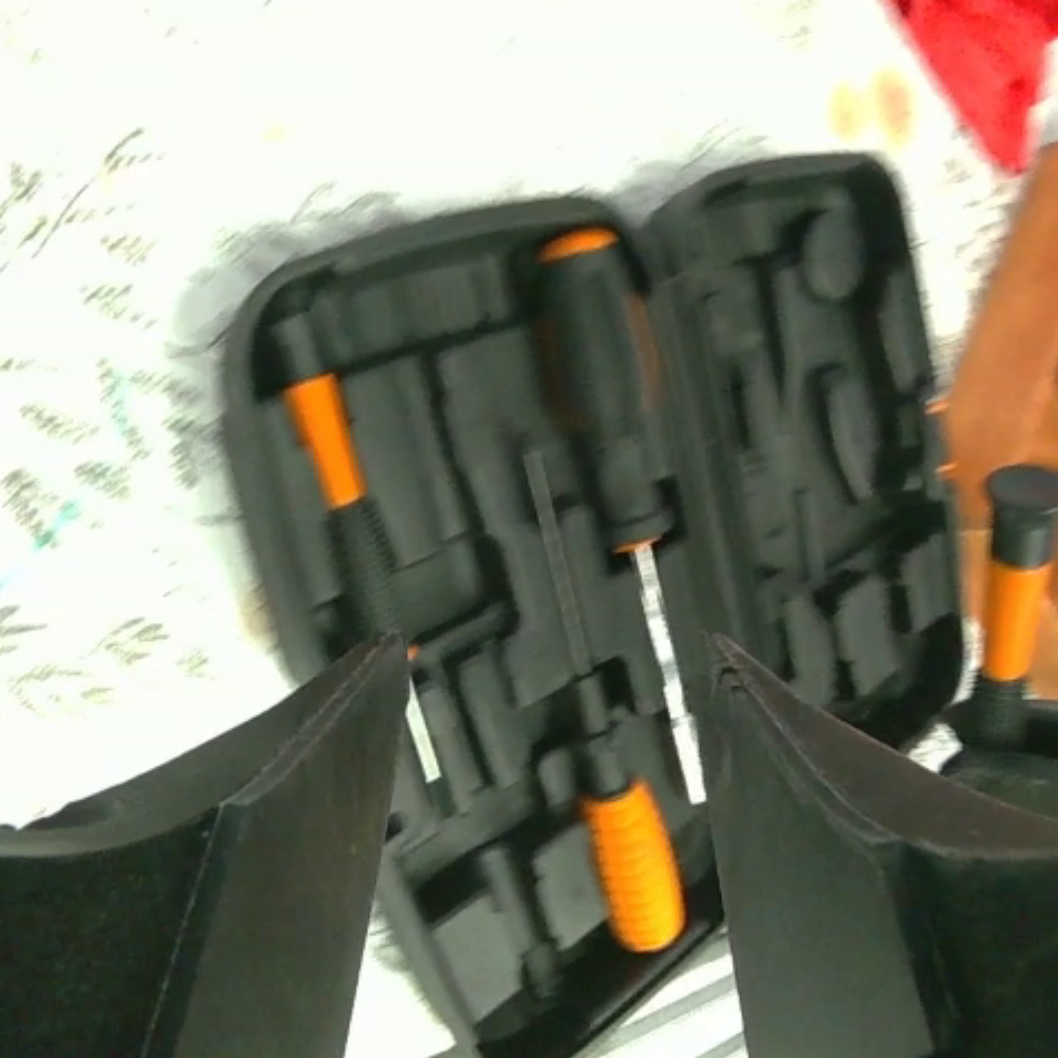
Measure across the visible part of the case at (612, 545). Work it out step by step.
Actual size ≈ 25.3 cm
Edge pixels: (536, 201), (701, 942)
Apparent size = sqrt((701 - 536)^2 + (942 - 201)^2) = 759 px
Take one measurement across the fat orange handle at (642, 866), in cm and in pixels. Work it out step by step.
Actual size ≈ 2.7 cm
Edge pixels: (600, 877), (674, 859)
Apparent size = sqrt((674 - 600)^2 + (877 - 859)^2) = 76 px
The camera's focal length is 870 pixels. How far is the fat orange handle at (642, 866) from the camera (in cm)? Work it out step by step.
Distance from the camera = focal length * actual size / apparent size = 870 * 2.7 / 76 = 30.9 cm
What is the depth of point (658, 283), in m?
0.270
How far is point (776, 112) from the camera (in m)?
0.350
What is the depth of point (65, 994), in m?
0.054
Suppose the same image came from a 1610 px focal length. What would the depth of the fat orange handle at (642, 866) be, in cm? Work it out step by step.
Distance from the camera = focal length * actual size / apparent size = 1610 * 2.7 / 76 = 57.2 cm
